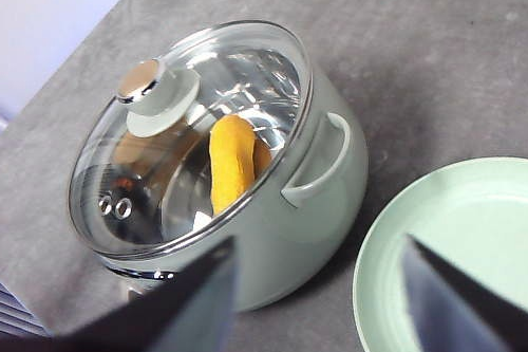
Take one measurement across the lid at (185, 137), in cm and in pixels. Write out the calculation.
Physical span ≈ 24.1 cm
Opposite edges: (91, 245), (282, 28)
Span in pixels = sqrt((282 - 91)^2 + (245 - 28)^2) = 289 px
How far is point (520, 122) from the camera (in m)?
0.420
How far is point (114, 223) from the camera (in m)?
0.427
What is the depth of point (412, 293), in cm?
11.9
